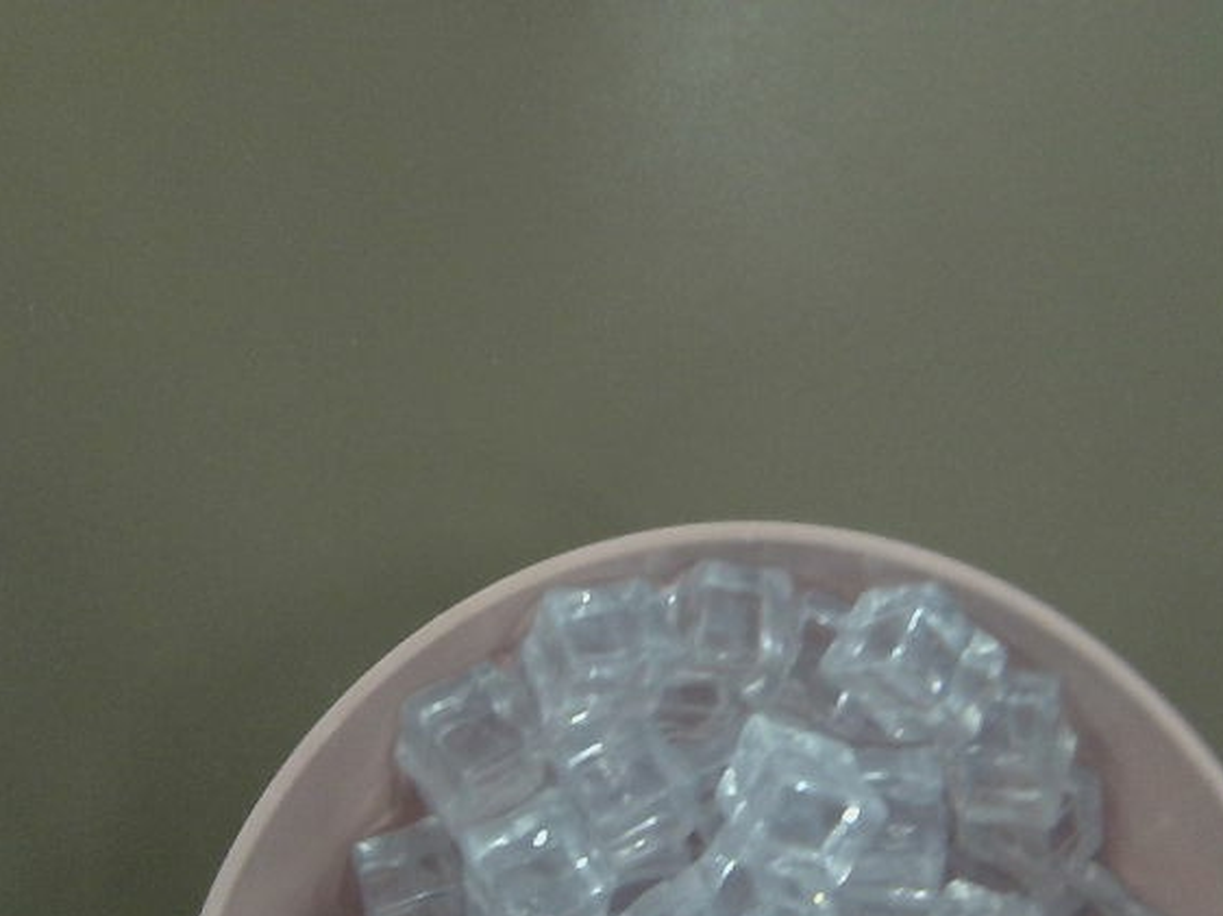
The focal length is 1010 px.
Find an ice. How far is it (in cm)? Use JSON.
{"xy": [540, 882], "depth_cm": 19.9}
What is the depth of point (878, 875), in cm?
20.0
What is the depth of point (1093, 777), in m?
0.20
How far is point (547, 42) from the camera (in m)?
0.32
